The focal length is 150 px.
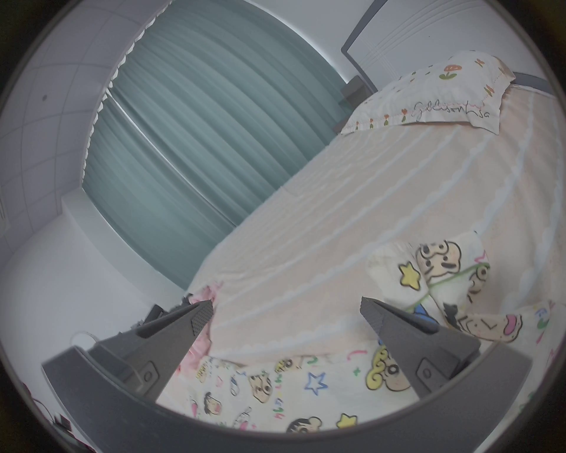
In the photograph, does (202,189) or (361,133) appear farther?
(202,189)

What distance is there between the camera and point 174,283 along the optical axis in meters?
2.048

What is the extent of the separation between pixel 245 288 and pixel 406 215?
1.209 feet

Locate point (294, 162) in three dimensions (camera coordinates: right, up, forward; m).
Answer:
(0.103, 0.570, 1.276)

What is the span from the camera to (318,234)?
0.991 ft

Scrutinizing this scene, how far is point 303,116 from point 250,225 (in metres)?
1.013

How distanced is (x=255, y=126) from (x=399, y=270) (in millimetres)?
1380

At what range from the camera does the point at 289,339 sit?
17.2 cm

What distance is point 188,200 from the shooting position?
1428 mm

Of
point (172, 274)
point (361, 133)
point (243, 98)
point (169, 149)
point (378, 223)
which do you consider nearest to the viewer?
point (378, 223)

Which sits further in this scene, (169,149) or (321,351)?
(169,149)

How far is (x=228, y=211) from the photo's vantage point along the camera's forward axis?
1.488m

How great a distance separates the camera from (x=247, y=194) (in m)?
1.409

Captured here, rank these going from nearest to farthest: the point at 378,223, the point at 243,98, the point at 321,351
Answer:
1. the point at 321,351
2. the point at 378,223
3. the point at 243,98

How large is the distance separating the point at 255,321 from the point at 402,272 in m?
0.242

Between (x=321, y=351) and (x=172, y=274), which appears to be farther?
(x=172, y=274)

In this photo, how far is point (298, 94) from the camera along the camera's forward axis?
1021mm

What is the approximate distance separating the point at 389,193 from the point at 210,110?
1.486 m

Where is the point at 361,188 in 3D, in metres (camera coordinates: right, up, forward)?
(0.167, 0.082, 0.297)

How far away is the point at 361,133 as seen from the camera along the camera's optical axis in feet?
1.772

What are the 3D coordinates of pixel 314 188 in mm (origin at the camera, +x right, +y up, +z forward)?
(110, 132, 509)

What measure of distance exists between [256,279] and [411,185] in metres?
0.369

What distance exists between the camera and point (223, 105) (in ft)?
3.368
